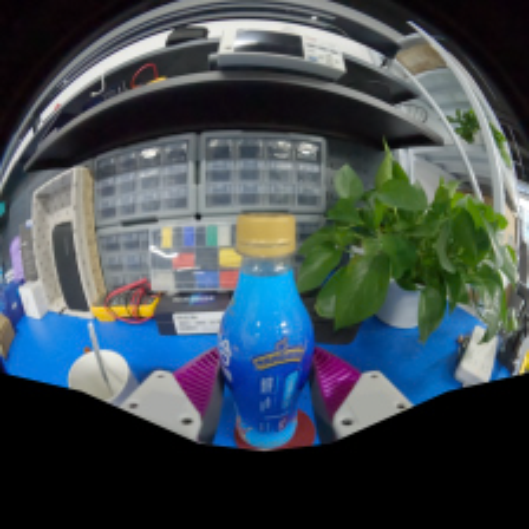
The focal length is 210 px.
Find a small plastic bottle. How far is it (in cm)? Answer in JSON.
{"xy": [265, 334], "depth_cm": 9.3}
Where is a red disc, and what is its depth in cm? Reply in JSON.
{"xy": [305, 433], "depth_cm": 16.3}
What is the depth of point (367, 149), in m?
0.556
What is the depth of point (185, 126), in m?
0.436
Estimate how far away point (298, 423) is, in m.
0.177
